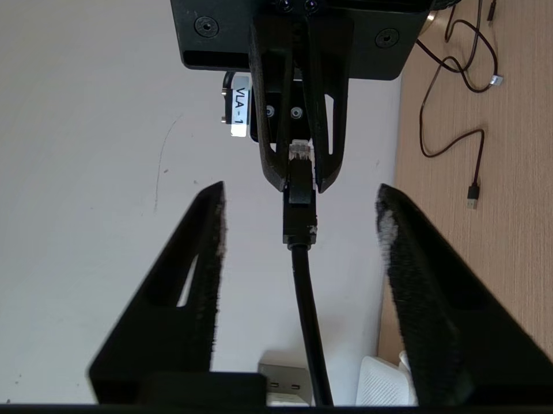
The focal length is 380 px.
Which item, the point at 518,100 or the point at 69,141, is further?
the point at 69,141

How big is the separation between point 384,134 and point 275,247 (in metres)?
0.277

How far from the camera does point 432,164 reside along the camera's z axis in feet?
1.760

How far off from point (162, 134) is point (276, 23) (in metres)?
0.446

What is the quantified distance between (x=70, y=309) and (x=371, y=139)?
529mm

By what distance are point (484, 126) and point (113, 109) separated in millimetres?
506

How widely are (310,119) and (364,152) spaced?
0.513m

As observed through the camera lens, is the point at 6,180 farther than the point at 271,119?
Yes

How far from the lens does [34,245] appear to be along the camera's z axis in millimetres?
500

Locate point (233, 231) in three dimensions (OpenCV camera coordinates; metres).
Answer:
(-0.065, 0.036, 0.555)

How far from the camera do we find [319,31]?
0.500ft

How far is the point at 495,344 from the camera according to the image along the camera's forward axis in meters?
0.072

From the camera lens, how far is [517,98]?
0.414m

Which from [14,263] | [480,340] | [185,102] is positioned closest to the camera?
[480,340]

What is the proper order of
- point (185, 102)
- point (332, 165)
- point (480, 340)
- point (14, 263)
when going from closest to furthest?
point (480, 340)
point (332, 165)
point (14, 263)
point (185, 102)

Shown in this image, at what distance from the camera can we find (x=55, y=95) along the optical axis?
1.770ft

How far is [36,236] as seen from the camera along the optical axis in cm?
50.2

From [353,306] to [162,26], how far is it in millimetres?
536

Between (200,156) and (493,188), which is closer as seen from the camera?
(493,188)

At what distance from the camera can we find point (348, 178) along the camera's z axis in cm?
61.8

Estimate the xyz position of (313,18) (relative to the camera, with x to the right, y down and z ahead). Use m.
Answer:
(0.015, -0.077, 0.154)

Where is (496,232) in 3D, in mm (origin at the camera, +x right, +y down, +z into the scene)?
(235, 27, 403)

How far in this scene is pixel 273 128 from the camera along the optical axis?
141mm
